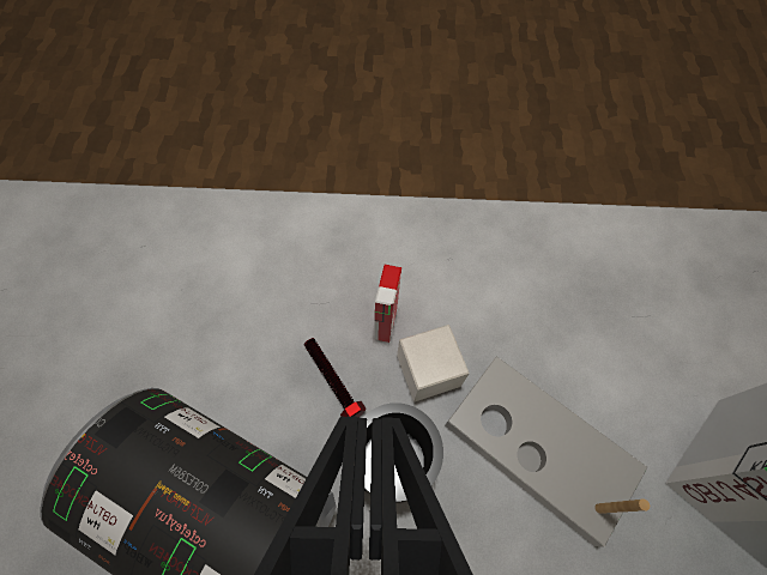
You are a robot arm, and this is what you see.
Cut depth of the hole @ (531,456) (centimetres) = 1.0 centimetres
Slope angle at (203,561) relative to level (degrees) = 13°
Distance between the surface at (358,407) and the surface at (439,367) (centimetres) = 5.1 centimetres
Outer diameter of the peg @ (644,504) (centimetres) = 0.5 centimetres
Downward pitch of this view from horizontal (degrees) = 64°
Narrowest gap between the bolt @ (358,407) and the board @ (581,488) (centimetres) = 4.6 centimetres
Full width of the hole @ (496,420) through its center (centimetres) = 1.8 centimetres
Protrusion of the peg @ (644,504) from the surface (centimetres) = 4.7 centimetres
